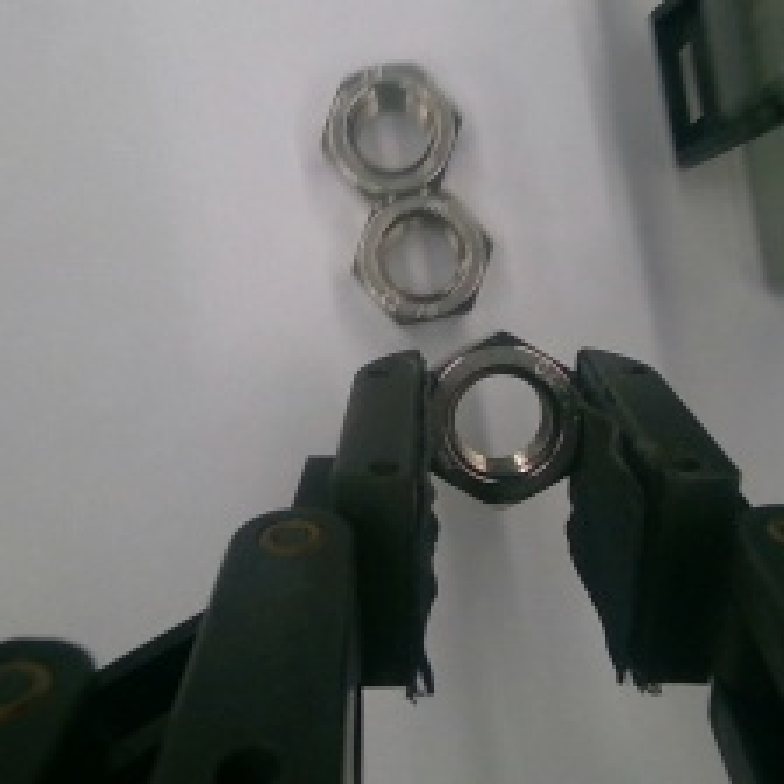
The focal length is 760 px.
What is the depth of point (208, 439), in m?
0.135
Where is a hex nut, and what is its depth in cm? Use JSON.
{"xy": [502, 477], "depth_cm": 9.4}
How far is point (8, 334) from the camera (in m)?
0.134
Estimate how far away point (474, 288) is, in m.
0.127
